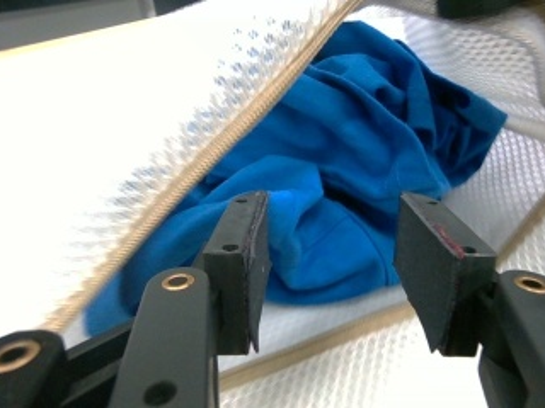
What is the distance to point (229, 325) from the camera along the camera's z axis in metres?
0.074

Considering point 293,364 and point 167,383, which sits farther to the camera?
point 293,364

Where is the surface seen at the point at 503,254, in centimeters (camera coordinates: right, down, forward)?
(12.4, 2.7, 18.9)

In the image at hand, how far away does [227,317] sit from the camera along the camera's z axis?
74mm

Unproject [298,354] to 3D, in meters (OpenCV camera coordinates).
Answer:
(0.011, 0.063, 0.153)

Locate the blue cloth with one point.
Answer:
(355,162)

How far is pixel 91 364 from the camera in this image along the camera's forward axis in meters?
0.062

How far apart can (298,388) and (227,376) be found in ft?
0.094

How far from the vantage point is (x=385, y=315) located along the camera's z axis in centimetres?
16.4

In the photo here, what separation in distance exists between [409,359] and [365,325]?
2.2cm

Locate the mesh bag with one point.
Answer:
[109,111]

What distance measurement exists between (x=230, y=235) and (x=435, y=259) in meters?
0.044

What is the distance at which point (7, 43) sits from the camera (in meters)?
1.341

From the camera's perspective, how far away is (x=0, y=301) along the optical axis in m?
0.176

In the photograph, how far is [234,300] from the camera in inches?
2.87

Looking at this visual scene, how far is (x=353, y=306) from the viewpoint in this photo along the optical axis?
16.7 centimetres

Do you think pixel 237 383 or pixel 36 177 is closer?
pixel 237 383

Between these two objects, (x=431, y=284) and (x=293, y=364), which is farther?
(x=293, y=364)
